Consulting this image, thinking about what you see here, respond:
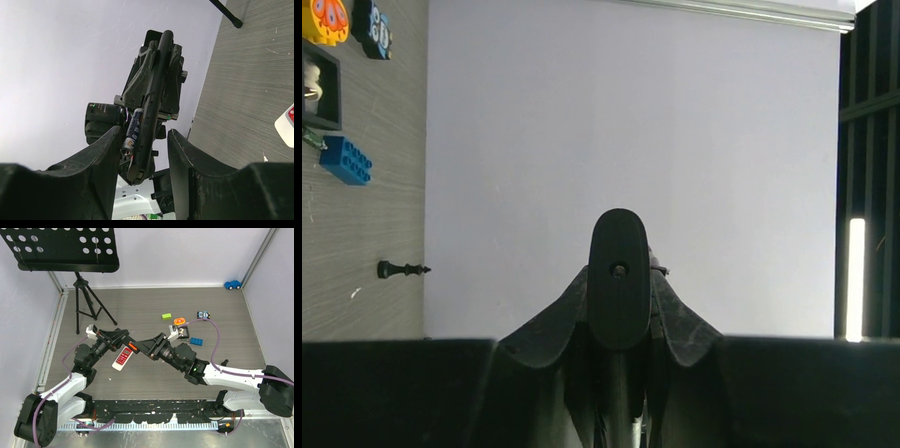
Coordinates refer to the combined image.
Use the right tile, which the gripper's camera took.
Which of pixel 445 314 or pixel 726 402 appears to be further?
pixel 445 314

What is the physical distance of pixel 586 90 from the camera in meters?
0.847

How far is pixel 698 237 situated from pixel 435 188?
1.823 ft

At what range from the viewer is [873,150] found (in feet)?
7.616

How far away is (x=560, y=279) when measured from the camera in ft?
2.774

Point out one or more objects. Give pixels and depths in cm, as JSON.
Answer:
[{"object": "glowing strip light", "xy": [857, 271], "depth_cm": 235.3}]

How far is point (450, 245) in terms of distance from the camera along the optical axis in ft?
2.650

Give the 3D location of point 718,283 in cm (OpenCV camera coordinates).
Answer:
(27.0, 13.7, 90.5)

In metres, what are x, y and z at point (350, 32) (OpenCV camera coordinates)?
(-0.284, -0.218, 0.473)

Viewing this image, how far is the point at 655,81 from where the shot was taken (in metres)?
0.869

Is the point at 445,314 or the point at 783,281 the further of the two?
the point at 783,281

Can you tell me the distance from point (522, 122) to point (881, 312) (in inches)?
90.55

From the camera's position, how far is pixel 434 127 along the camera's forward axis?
79.7cm

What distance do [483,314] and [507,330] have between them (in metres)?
0.060

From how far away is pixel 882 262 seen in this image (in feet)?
7.258

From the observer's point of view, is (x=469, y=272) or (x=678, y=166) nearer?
(x=469, y=272)

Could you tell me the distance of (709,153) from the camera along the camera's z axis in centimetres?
89.3

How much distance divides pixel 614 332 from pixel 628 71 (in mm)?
854
